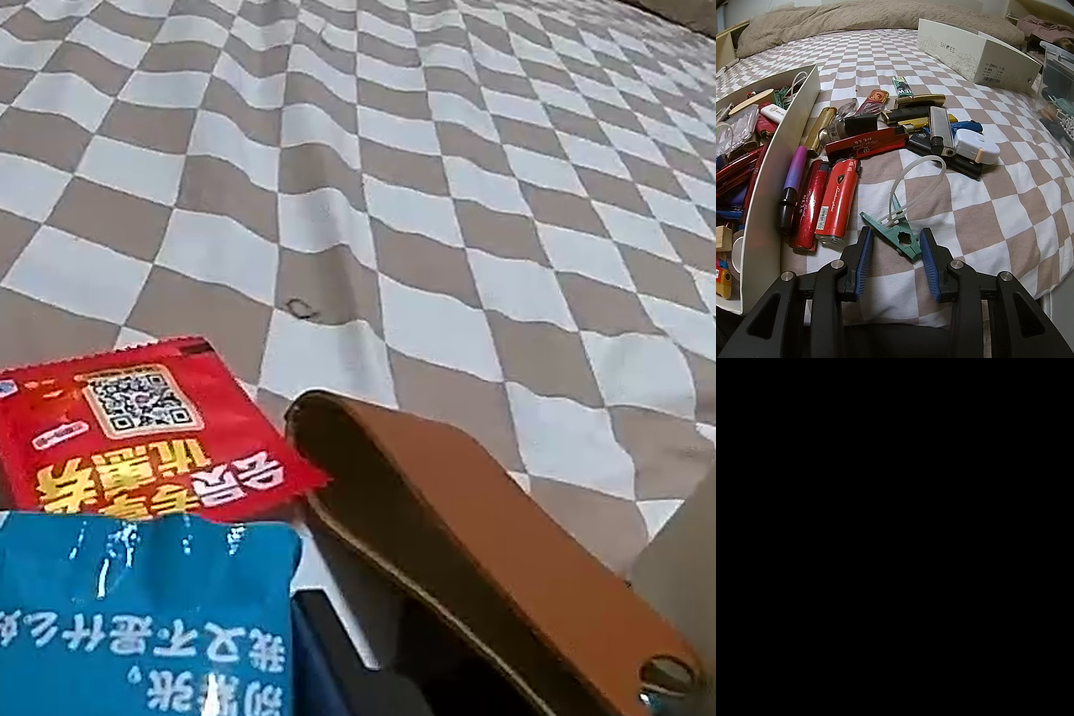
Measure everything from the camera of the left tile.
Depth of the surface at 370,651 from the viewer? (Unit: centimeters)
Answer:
The depth is 14.6 centimeters.
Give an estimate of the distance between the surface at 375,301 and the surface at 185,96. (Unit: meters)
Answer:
They're about 0.150 meters apart.
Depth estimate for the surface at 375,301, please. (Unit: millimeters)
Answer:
Around 247 millimeters.
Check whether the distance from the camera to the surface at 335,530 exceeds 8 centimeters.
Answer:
yes
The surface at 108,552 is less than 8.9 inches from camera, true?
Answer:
yes
